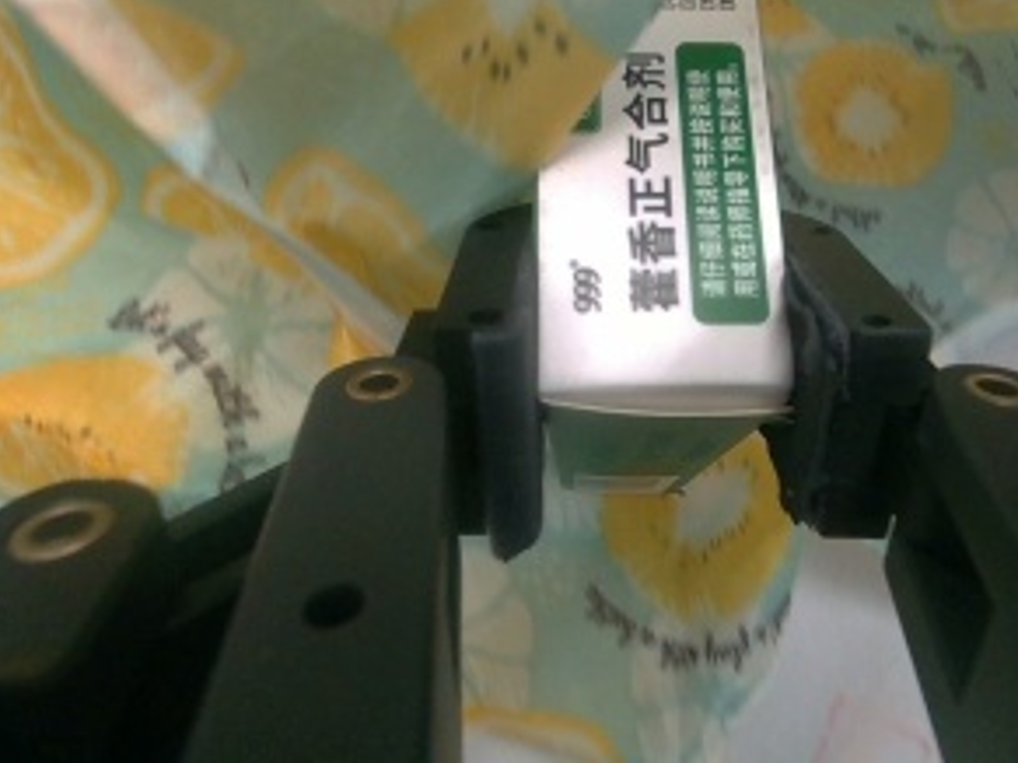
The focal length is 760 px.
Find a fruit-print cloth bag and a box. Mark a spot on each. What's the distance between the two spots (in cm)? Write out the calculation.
Fruit-print cloth bag: at (68, 131), depth ≈ 12.2 cm
Box: at (662, 341), depth ≈ 7.5 cm
Difference in the image plane ≈ 9.8 cm
Depth difference = 12.2 - 7.5 = 4.7 cm
Total distance = √(difference in the image plane² + depth difference²) = √(9.8² + 4.7²) = 10.9 cm
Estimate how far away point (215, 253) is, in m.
0.13
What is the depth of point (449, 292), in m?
0.08
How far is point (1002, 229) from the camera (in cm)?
20.1
